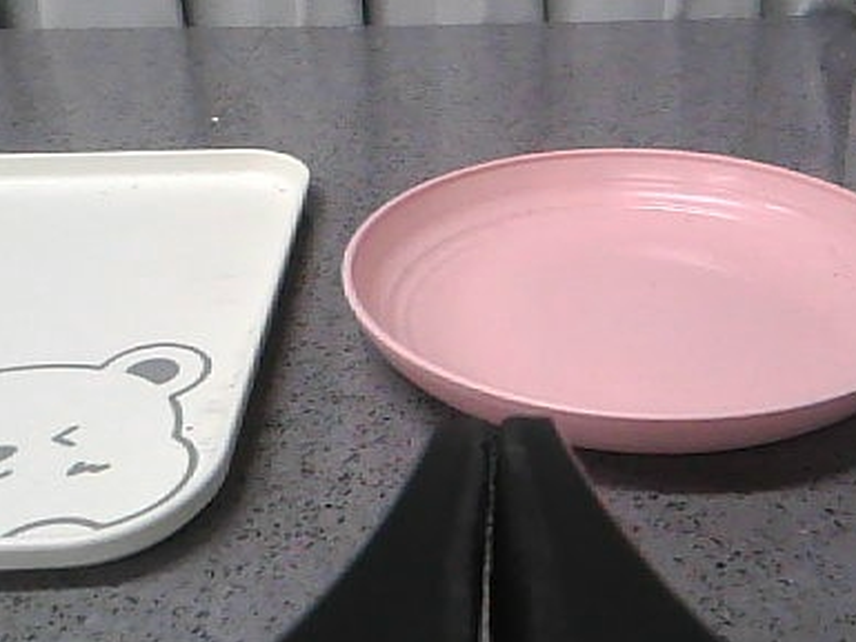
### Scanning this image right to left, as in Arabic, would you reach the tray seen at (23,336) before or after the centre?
after

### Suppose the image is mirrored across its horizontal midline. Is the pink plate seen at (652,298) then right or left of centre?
right

